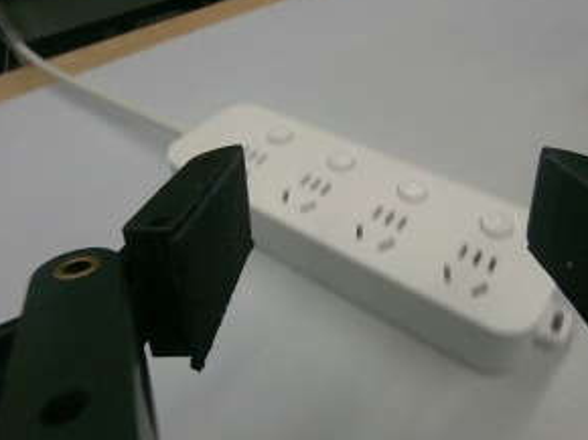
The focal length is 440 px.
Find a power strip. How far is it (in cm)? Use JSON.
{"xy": [404, 240], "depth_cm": 19.2}
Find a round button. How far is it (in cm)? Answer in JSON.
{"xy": [497, 222], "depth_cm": 19.8}
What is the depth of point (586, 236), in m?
0.089
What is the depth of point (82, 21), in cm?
138.2
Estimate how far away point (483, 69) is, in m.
0.364
